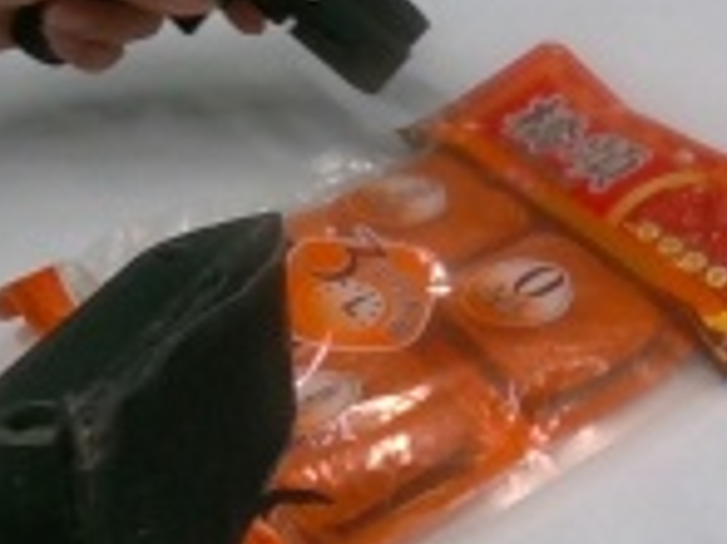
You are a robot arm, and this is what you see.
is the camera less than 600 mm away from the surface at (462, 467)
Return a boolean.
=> true
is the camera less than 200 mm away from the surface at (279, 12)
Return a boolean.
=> false
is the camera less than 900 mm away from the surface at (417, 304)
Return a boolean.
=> true
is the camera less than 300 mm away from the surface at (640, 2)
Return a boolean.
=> false
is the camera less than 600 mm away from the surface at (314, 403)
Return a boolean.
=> true
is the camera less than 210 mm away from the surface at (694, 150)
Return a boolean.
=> false
